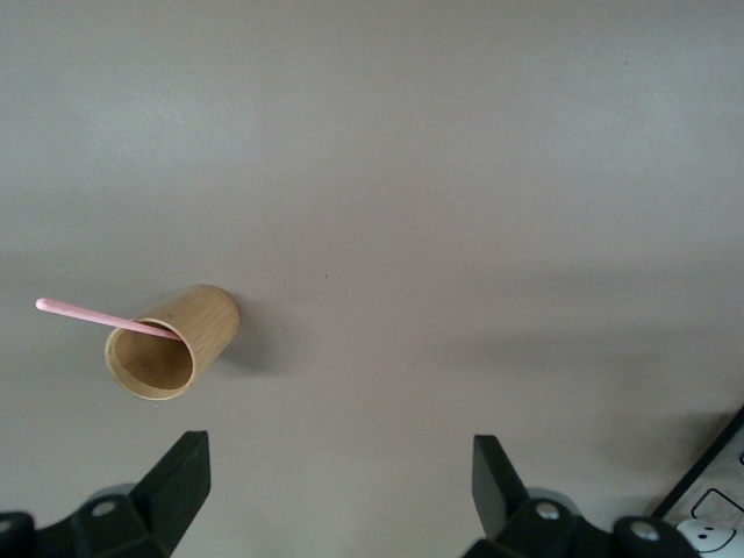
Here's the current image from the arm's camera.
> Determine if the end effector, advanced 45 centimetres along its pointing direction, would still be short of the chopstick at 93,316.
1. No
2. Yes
1
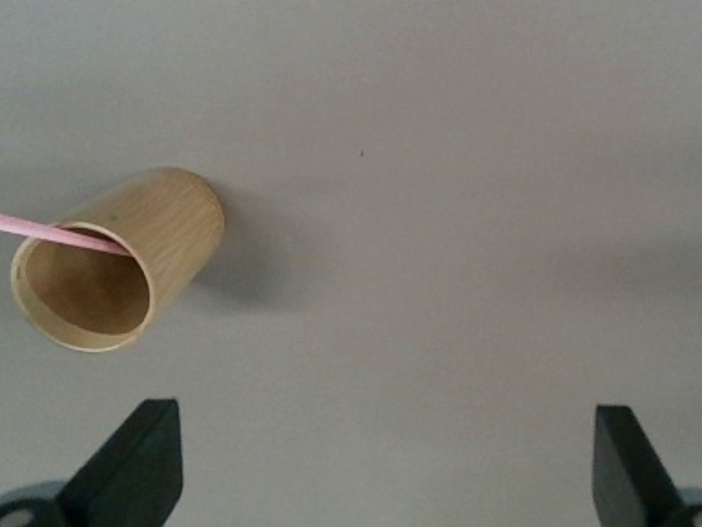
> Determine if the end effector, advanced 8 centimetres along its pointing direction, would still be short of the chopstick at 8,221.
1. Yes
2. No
1
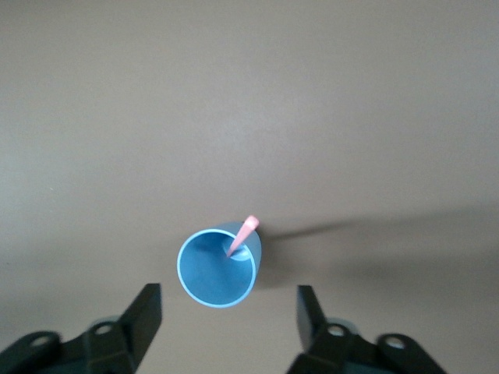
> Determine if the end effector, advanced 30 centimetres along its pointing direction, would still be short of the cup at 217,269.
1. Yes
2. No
2
